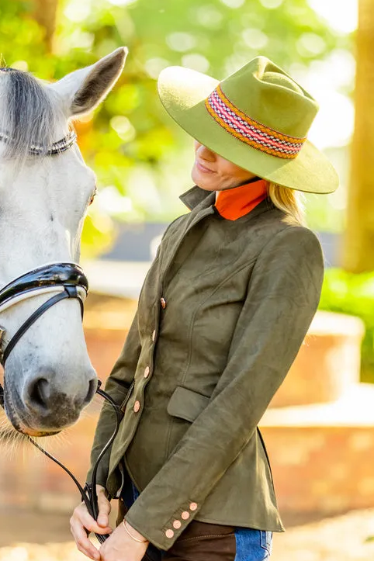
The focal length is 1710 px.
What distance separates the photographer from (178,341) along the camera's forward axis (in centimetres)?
413

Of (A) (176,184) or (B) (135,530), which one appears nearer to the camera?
(B) (135,530)

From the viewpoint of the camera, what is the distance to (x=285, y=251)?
3.89 meters

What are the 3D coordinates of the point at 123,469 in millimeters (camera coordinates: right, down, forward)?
(-163, 486, 4404)

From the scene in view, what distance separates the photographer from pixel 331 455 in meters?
12.3

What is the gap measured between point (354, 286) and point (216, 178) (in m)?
15.7

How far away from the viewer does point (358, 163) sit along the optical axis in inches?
814

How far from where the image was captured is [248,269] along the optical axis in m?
3.97

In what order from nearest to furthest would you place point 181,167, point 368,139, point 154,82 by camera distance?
point 154,82, point 368,139, point 181,167

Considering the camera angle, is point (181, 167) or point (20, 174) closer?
point (20, 174)

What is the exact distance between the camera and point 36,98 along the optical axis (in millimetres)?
4697

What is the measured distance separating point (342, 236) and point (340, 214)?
4883 centimetres

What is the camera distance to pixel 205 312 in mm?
4043

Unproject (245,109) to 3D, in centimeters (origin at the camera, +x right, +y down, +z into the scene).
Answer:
(14, -40, 397)

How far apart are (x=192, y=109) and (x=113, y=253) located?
6633 cm

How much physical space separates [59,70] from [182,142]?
135 ft

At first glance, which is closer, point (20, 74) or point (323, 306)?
point (20, 74)

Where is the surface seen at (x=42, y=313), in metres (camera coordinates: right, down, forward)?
(-0.35, 0.08, 4.16)

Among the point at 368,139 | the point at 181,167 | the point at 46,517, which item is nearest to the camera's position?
the point at 46,517

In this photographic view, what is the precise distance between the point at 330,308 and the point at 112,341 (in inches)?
284

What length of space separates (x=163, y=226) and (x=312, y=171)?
2735 inches

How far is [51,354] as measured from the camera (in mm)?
4080

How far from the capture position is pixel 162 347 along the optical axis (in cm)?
420
